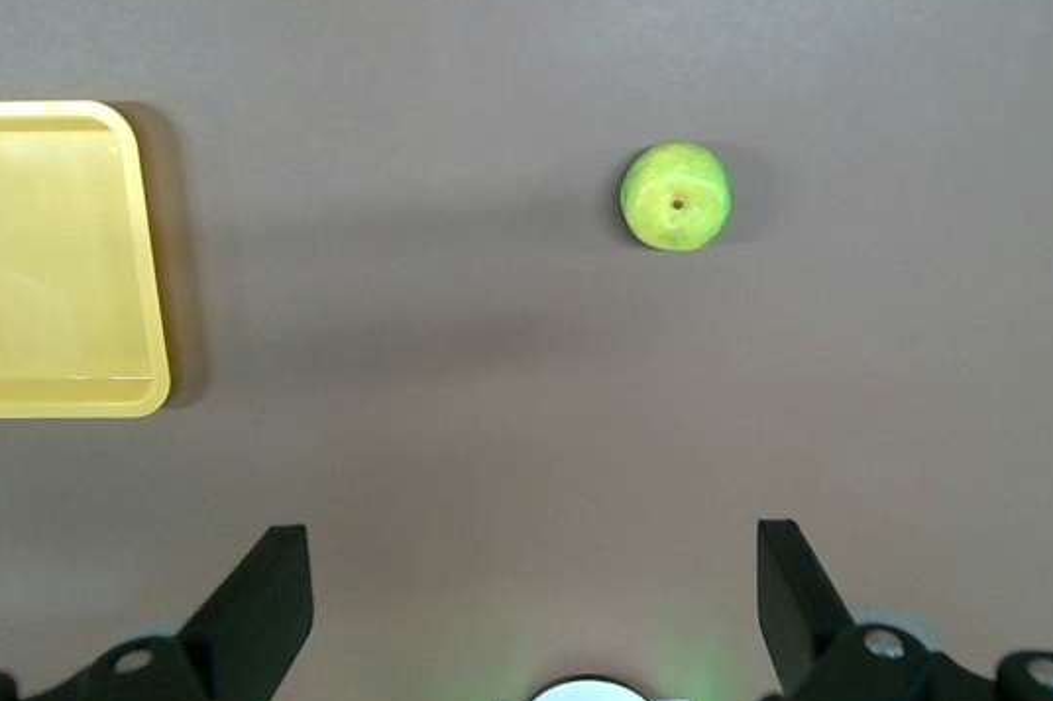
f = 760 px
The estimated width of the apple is 3 inches.
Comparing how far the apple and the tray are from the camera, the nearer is the apple.
